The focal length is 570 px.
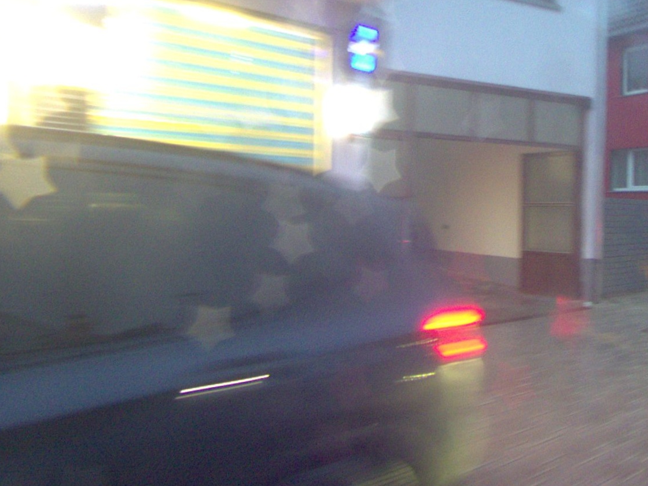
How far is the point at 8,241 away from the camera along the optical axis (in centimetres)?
146

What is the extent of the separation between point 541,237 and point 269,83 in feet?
20.9

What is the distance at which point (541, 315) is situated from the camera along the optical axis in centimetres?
825

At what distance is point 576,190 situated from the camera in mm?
9713

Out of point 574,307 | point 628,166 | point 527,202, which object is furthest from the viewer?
point 628,166

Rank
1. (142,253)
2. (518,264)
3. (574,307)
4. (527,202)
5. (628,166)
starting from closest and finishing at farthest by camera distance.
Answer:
1. (142,253)
2. (574,307)
3. (527,202)
4. (518,264)
5. (628,166)

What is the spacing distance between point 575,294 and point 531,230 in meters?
1.45

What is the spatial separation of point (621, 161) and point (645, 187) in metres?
1.27

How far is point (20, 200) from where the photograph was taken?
1.49 metres

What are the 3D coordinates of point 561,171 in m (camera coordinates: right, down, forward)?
(4.33, -1.25, 10.00)

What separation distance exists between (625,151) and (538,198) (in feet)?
24.2

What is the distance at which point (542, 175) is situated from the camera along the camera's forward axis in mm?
10380

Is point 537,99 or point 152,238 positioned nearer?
point 152,238

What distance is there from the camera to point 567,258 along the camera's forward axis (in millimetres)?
9933

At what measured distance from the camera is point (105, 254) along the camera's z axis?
1.56m

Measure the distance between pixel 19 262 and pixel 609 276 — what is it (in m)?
10.8

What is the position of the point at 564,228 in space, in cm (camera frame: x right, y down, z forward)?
(439, -24, 1002)

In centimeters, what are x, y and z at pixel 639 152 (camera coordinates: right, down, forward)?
(917, -252, 1567)

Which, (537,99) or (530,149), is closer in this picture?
(537,99)

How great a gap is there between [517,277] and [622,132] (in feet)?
22.8

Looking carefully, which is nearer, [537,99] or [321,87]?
[321,87]

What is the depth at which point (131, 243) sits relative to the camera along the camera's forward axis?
5.19 ft

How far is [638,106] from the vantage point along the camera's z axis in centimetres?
1479
